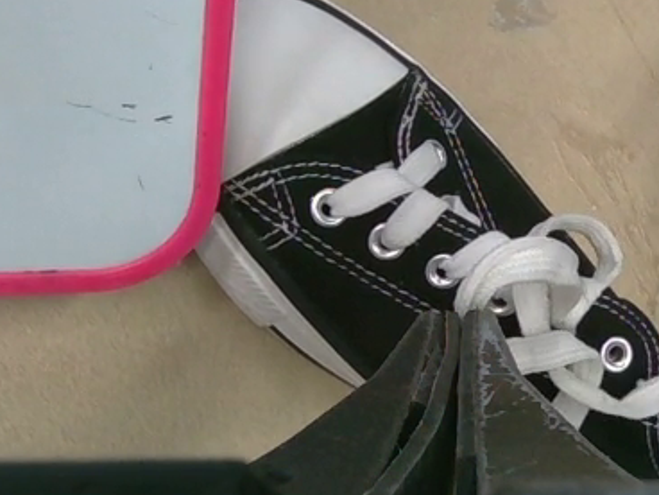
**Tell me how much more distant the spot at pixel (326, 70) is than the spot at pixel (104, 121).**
approximately 4.4cm

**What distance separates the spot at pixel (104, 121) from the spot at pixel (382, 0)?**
approximately 14.1cm

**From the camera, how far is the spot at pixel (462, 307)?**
approximately 19.5cm

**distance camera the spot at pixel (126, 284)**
approximately 18.6cm

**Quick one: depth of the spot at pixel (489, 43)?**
approximately 28.5cm

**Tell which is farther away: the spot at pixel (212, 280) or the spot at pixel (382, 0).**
the spot at pixel (382, 0)

